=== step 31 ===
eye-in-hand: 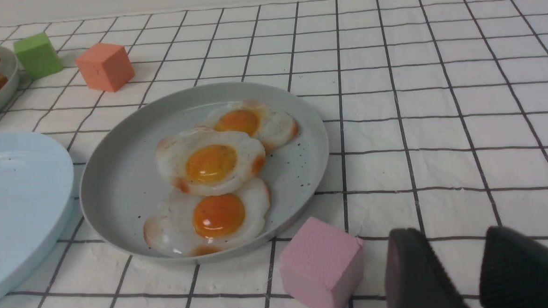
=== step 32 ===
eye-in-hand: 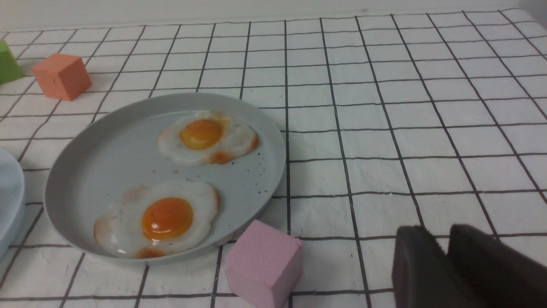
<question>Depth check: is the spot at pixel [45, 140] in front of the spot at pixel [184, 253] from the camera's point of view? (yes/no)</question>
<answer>No.</answer>
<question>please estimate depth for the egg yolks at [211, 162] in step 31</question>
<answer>31.9 cm.</answer>
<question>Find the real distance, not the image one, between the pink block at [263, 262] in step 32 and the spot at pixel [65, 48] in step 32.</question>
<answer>Close to 45.1 cm.</answer>
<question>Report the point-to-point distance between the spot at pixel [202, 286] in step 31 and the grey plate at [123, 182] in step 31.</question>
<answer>About 12.2 cm.</answer>
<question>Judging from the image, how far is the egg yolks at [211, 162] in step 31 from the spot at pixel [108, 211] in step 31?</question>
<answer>Around 8.3 cm, point to point.</answer>
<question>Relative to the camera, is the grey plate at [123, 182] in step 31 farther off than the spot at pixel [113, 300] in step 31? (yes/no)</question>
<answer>Yes.</answer>
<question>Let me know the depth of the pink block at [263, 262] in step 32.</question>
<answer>It's 22.4 cm away.</answer>
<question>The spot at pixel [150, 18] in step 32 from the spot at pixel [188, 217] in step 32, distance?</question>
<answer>Straight line: 38.0 cm.</answer>
